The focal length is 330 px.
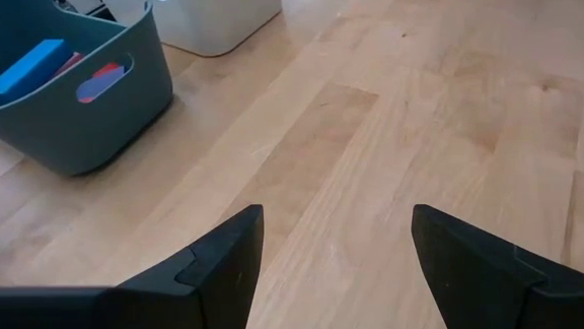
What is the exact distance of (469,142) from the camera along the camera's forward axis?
8.93 inches

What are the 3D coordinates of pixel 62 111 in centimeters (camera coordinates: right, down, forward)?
(-14.4, -3.3, 21.0)

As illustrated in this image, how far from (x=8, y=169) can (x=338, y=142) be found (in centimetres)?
26.6

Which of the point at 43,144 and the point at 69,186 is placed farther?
the point at 69,186

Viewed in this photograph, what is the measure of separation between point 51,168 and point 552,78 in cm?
39.0

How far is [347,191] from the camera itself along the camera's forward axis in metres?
0.216

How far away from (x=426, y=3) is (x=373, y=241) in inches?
11.42

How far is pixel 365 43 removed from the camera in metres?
0.319

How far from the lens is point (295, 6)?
38.4 centimetres

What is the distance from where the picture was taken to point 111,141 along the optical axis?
9.91 inches

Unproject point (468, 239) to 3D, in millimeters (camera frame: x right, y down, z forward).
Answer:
(41, 17, 75)

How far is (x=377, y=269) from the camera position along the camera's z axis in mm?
181

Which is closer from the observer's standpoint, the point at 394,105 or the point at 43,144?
the point at 43,144

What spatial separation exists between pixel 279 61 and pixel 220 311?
10.99 inches

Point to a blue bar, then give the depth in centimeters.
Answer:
(23,66), 27.9 centimeters

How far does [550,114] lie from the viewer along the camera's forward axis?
23.3 cm

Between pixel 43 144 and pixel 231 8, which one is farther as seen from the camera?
pixel 231 8

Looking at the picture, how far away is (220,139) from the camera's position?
262mm
